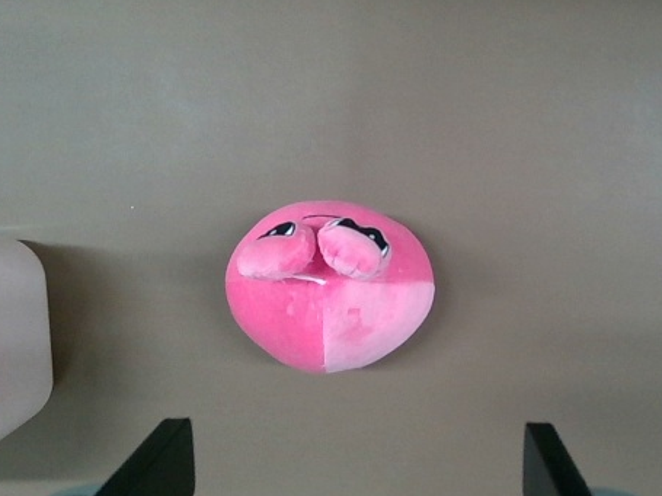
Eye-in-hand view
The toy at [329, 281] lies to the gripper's left.
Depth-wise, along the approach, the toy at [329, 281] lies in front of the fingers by 0.279 m.
